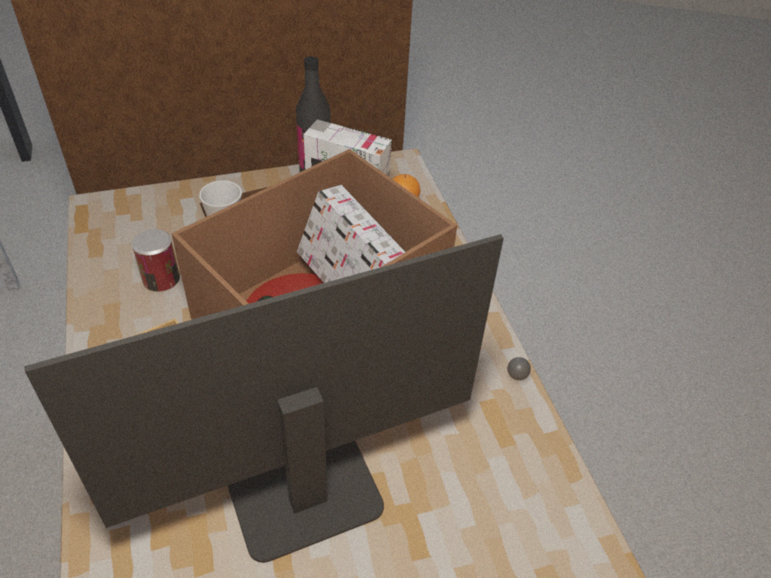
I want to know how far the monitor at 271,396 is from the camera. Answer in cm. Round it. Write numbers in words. Ninety-four centimetres
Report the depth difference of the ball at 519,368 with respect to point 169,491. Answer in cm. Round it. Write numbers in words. Thirty-one centimetres
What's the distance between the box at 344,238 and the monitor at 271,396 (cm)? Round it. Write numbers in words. Forty-six centimetres
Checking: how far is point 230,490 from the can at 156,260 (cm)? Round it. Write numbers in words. Forty-nine centimetres
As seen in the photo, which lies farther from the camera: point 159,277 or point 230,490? Point 159,277
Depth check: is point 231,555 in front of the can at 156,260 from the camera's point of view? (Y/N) Y
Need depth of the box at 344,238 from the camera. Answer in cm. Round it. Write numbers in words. One hundred thirty-four centimetres
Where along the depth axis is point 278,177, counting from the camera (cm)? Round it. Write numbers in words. One hundred seventy-three centimetres
